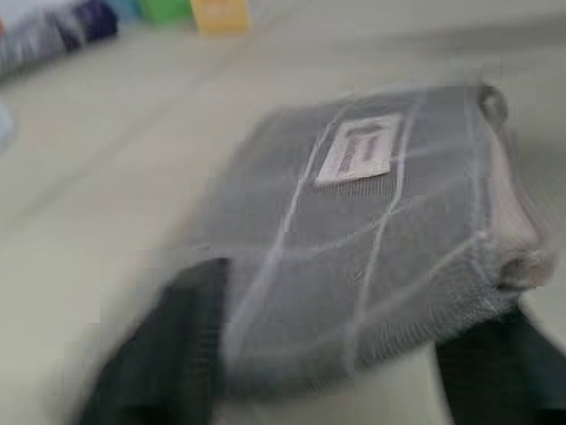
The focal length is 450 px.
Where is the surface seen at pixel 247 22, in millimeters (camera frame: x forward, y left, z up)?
(488, 38, 202)

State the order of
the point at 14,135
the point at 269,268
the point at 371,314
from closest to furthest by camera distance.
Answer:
the point at 371,314 → the point at 269,268 → the point at 14,135

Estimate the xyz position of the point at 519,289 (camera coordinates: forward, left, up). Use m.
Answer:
(0.065, -0.035, -0.011)

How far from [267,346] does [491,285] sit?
0.04 m

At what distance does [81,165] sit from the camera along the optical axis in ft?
0.91

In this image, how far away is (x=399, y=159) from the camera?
14.6cm

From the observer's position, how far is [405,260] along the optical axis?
3.32 inches

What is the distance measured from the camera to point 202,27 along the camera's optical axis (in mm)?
498

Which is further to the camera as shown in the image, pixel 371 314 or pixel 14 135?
pixel 14 135

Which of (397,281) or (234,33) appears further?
(234,33)

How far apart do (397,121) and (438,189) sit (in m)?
0.09

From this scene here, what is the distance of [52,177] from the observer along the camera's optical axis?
0.27 m

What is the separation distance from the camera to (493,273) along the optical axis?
66 millimetres

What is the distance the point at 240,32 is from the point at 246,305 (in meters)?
0.44

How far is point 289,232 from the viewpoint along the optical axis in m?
0.13

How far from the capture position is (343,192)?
13.8cm

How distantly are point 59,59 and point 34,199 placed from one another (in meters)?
0.31

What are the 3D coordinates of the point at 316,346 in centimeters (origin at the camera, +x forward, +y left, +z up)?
(7.8, -0.6, -2.3)

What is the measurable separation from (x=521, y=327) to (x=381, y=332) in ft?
0.07

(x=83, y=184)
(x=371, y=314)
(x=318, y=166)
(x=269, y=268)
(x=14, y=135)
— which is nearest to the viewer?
(x=371, y=314)

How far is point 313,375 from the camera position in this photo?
0.08 meters
